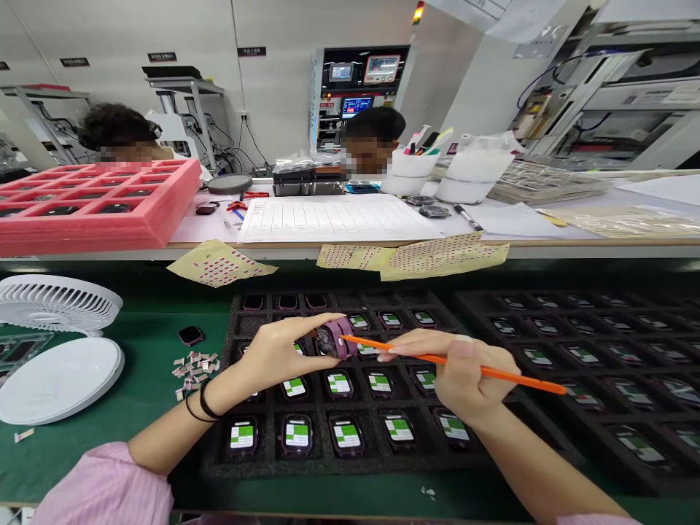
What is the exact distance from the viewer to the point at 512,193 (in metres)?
0.57

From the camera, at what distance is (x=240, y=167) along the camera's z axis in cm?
259.0

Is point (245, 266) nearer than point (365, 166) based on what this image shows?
Yes

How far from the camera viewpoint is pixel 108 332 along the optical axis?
0.35m

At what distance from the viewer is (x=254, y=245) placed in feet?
1.05

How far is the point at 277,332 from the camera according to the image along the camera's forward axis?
8.65 inches

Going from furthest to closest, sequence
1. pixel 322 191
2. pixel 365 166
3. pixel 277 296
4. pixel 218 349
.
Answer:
1. pixel 365 166
2. pixel 322 191
3. pixel 277 296
4. pixel 218 349

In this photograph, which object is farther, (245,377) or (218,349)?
(218,349)

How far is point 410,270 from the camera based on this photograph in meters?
0.45

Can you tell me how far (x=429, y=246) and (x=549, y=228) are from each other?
0.20 metres

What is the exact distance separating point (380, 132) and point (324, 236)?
737 millimetres

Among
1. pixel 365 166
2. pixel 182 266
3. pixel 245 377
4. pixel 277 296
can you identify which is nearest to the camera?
pixel 245 377

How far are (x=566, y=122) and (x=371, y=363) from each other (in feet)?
4.95

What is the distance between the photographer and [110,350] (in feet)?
0.99

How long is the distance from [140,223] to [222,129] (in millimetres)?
3154

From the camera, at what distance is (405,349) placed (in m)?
0.20

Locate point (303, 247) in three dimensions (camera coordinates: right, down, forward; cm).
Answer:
(-7.1, -3.0, 34.9)

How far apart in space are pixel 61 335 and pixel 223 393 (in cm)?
48.1

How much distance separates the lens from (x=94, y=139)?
1.959 ft

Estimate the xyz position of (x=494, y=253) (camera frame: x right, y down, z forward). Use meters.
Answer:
(0.209, -0.019, 0.439)

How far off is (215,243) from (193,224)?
9.7cm

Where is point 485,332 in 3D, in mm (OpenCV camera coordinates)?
(237, 171, 522)

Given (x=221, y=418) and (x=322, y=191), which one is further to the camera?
(x=322, y=191)
